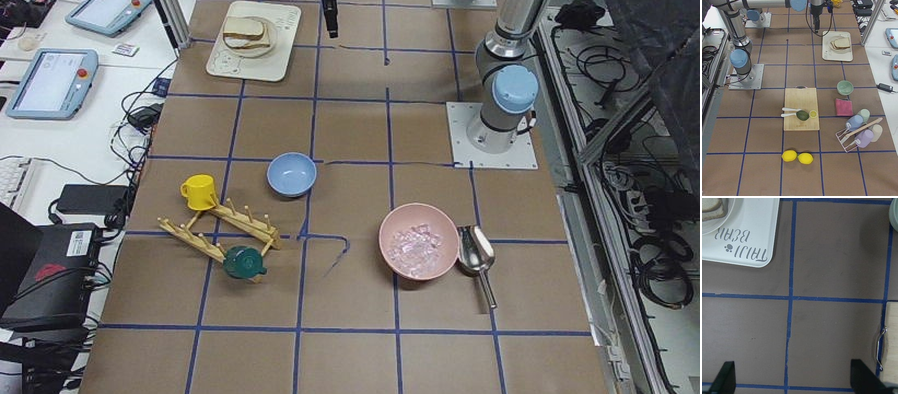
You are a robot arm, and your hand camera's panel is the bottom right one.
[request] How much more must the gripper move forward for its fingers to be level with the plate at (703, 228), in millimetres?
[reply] roughly 324 millimetres
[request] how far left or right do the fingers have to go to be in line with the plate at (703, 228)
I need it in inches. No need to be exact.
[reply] 8 inches left
